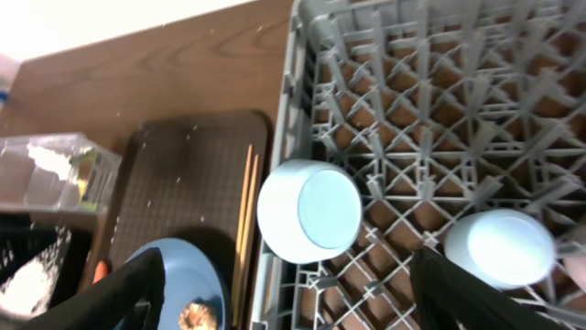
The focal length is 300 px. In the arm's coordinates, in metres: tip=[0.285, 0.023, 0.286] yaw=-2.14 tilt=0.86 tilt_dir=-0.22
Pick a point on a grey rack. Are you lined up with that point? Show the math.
Grey rack: at (407, 114)
Spot straight below the gripper: (381, 277)
Offset right in the picture ≈ 0.055 m
Offset up in the picture ≈ 0.202 m
Picture right, in the arm's axes = (cos(yaw), sin(yaw)) = (cos(-2.14), sin(-2.14)) = (-0.539, -0.842)
Picture up, in the arm's axes = (-sin(yaw), cos(yaw)) = (0.842, -0.539)
Move = offset right × picture right + offset up × picture up = 0.055 × (-0.539, -0.842) + 0.202 × (0.842, -0.539) = (0.140, -0.155) m
Target = tip + move = (0.285, 0.023) + (0.140, -0.155) = (0.425, -0.132) m
Length of the move = √(0.140² + (-0.155)²) = 0.209 m
Lined up (within 0.02 m)? 0.209 ≥ 0.02, so no
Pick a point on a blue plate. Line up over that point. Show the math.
Blue plate: at (194, 284)
Spot straight below the gripper: (381, 277)
Offset right in the picture ≈ -0.263 m
Offset up in the picture ≈ -0.013 m
Picture right, in the arm's axes = (cos(yaw), sin(yaw)) = (cos(-2.14), sin(-2.14)) = (-0.539, -0.842)
Picture up, in the arm's axes = (-sin(yaw), cos(yaw)) = (0.842, -0.539)
Move = offset right × picture right + offset up × picture up = -0.263 × (-0.539, -0.842) + (-0.013) × (0.842, -0.539) = (0.131, 0.228) m
Target = tip + move = (0.285, 0.023) + (0.131, 0.228) = (0.416, 0.251) m
Length of the move = √(0.131² + 0.228²) = 0.263 m
Lined up already (within 0.02 m)? 0.263 ≥ 0.02, so no
